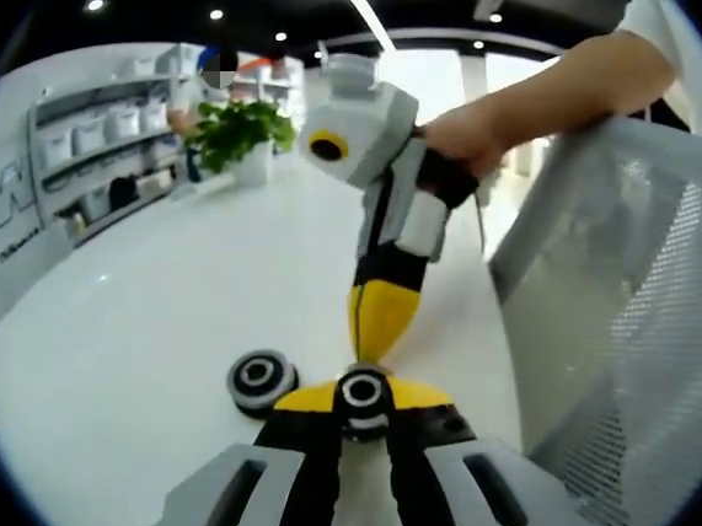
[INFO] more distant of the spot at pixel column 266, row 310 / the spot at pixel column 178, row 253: spot at pixel column 178, row 253
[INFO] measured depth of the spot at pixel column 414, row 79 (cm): 398.8
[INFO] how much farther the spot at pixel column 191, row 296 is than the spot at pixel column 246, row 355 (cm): 9.8
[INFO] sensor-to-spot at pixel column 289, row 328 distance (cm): 19.5
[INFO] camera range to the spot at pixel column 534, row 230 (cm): 20.8
